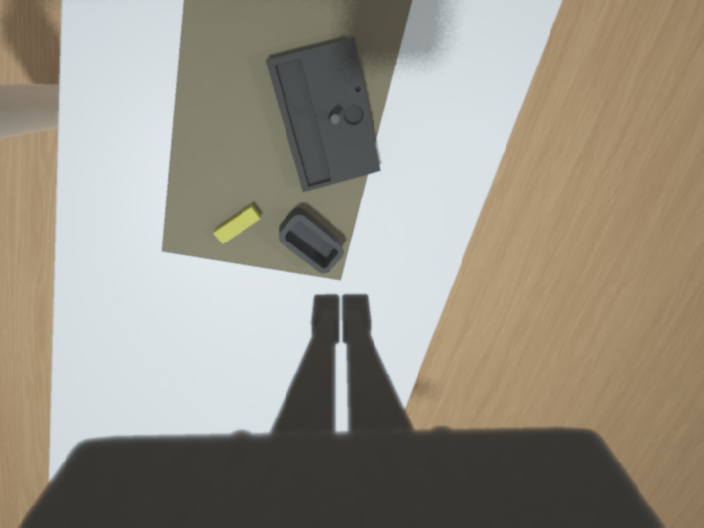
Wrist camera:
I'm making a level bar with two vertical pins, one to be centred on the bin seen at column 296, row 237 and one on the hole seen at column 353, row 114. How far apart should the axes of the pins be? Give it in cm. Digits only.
16.6
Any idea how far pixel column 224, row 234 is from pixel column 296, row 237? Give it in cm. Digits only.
9.2
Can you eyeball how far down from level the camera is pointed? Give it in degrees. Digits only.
66
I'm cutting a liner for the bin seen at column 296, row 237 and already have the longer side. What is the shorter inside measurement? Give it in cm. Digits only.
3.1
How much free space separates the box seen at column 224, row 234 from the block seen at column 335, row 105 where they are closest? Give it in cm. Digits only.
6.5
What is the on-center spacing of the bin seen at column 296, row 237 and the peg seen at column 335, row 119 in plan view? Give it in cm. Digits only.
15.7
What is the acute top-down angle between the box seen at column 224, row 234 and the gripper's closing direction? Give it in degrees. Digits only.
32
